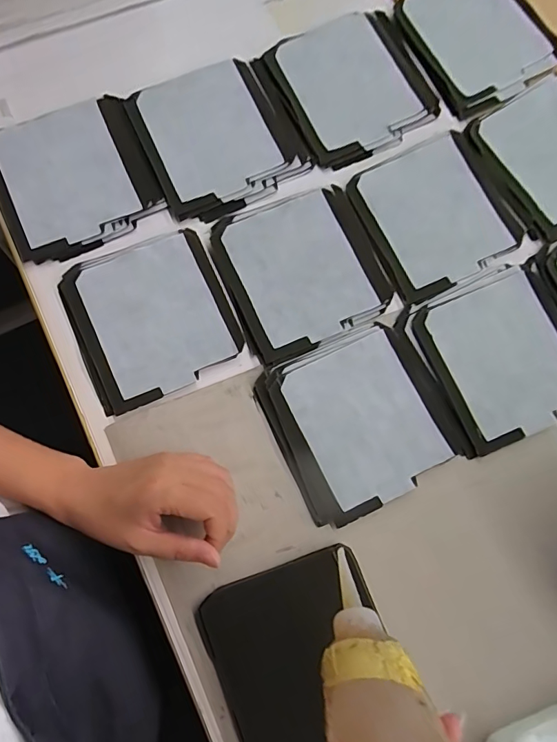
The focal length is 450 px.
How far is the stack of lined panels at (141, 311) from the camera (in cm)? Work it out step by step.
Endpoints: (79, 348), (223, 290)
Physical size ~ 13.7 cm
Size in the image = sqrt((223 - 79)**2 + (348 - 290)**2) = 155 px
Distance from the camera = focal length * physical size / size in the image = 450 * 13.7 / 155 = 39.8 cm
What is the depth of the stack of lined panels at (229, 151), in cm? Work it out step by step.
Endpoints: (184, 75), (245, 207)
Physical size ~ 14.0 cm
Size in the image = sqrt((245 - 184)**2 + (207 - 75)**2) = 145 px
Distance from the camera = focal length * physical size / size in the image = 450 * 14.0 / 145 = 43.4 cm
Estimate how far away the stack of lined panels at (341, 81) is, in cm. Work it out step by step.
Endpoints: (320, 25), (386, 148)
Physical size ~ 13.7 cm
Size in the image = sqrt((386 - 320)**2 + (148 - 25)**2) = 140 px
Distance from the camera = focal length * physical size / size in the image = 450 * 13.7 / 140 = 44.0 cm
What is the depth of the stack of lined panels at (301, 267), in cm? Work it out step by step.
Endpoints: (268, 206), (333, 339)
Physical size ~ 13.6 cm
Size in the image = sqrt((333 - 268)**2 + (339 - 206)**2) = 148 px
Distance from the camera = focal length * physical size / size in the image = 450 * 13.6 / 148 = 41.4 cm
